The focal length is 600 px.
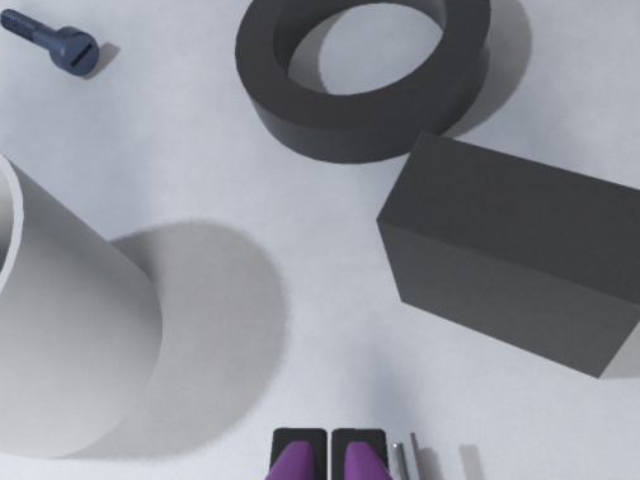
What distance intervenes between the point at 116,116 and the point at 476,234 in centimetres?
21.5

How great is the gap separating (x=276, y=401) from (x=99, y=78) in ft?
0.670

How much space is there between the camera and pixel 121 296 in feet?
0.713

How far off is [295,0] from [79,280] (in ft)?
0.544

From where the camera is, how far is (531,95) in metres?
0.254

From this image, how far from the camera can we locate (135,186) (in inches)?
11.13

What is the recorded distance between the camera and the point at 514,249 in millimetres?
155

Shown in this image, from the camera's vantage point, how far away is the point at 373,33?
0.955ft

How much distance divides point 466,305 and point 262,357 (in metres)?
0.081

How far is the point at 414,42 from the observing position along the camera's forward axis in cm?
28.3

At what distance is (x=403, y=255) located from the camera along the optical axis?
184mm

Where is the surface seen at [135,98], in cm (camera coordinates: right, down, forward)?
(-9.4, -7.2, 30.9)

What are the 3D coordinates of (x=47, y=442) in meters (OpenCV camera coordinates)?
(-0.097, 0.072, 0.212)

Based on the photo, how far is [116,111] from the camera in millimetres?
308

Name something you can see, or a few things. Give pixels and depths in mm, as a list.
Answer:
- box (525, 249): 155 mm
- mug (36, 325): 176 mm
- bolt (61, 43): 307 mm
